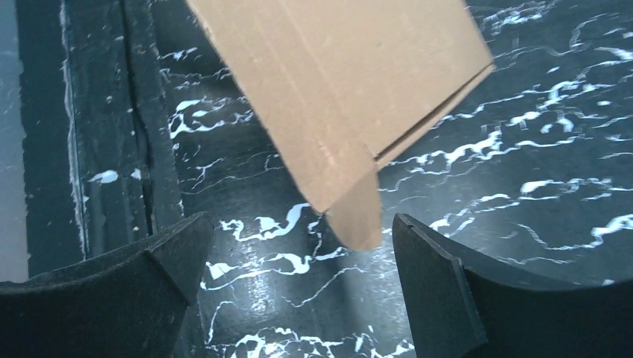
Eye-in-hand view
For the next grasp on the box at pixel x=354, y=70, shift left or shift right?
right
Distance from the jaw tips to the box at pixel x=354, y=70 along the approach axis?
0.102 meters
